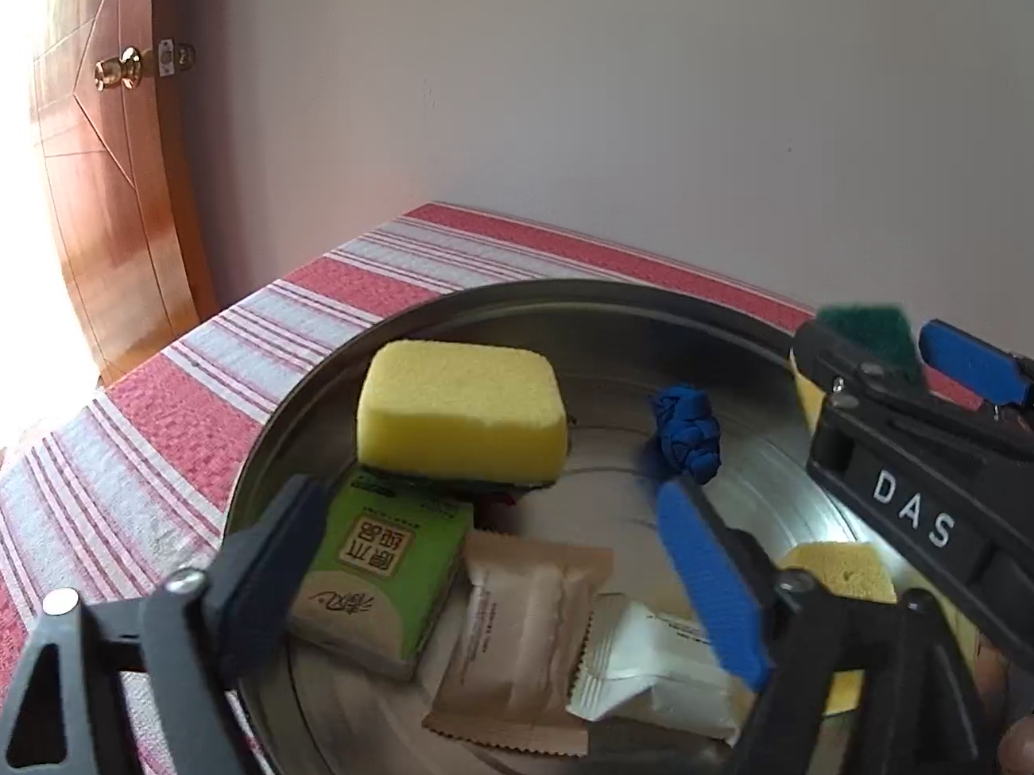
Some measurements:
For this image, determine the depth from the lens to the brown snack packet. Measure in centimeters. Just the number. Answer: 12.6
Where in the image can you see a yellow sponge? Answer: x=461, y=417
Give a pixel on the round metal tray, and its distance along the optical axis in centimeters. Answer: x=314, y=413, 16.2 cm
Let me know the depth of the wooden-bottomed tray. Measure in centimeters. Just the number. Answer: wooden-bottomed tray not found
